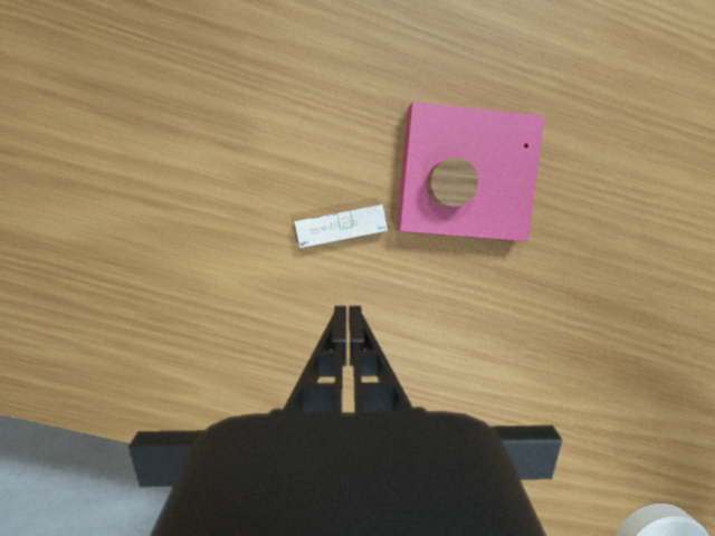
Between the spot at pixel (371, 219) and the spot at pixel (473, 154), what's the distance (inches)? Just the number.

3.8

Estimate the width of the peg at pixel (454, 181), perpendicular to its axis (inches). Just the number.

1.4

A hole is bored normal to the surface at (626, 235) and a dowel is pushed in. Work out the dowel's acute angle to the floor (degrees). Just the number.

90

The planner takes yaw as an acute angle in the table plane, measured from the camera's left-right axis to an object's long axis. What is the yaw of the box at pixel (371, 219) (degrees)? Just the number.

11

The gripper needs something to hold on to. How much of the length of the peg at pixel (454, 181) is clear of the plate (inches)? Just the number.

0.6

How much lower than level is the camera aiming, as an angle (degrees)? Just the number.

82

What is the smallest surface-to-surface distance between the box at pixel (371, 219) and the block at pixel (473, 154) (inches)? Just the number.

0.4

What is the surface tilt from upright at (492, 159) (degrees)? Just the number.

90

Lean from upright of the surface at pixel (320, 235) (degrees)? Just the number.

90

